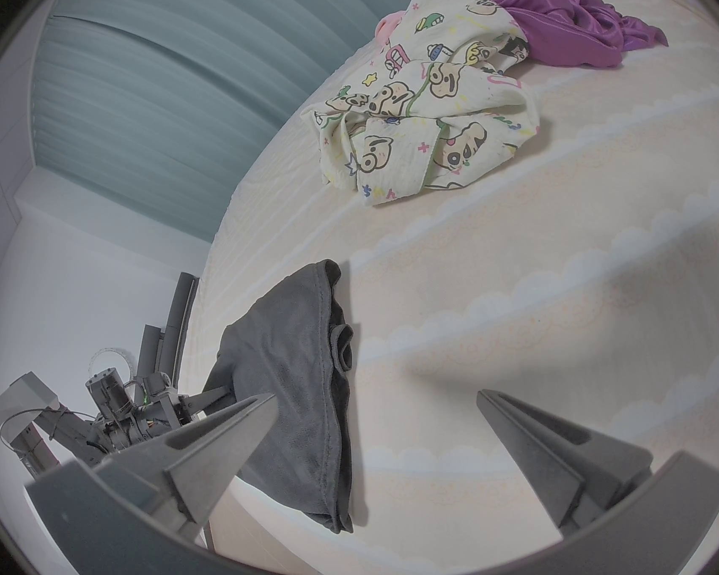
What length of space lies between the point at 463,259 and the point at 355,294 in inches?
3.62

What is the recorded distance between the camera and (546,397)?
0.075 meters

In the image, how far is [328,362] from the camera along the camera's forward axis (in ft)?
0.527

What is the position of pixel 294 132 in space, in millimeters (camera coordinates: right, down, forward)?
(-233, -540, 656)

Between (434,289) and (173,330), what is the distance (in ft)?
8.342

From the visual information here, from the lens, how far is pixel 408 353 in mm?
136

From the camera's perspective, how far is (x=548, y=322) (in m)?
0.084

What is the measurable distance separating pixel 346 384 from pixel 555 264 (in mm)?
156

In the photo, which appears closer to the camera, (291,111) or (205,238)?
(291,111)

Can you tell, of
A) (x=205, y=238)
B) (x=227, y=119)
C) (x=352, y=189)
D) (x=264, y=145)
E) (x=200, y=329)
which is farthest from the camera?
(x=205, y=238)

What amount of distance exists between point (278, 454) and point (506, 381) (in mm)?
205

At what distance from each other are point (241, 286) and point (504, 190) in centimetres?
47.3

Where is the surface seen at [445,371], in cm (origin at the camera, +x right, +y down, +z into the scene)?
(4.8, 4.8, 11.5)

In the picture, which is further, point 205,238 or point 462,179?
point 205,238

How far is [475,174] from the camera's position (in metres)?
0.128

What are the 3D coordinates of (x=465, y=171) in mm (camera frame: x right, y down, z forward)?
(71, -80, 130)

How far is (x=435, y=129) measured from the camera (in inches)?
5.40

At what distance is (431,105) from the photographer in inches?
5.48

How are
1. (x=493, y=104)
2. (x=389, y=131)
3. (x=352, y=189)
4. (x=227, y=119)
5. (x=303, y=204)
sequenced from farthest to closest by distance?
(x=227, y=119) → (x=303, y=204) → (x=352, y=189) → (x=389, y=131) → (x=493, y=104)

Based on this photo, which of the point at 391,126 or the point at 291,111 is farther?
the point at 291,111

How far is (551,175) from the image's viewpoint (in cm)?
9.7

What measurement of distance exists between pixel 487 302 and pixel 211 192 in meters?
2.297

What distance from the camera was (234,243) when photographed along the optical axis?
649 mm
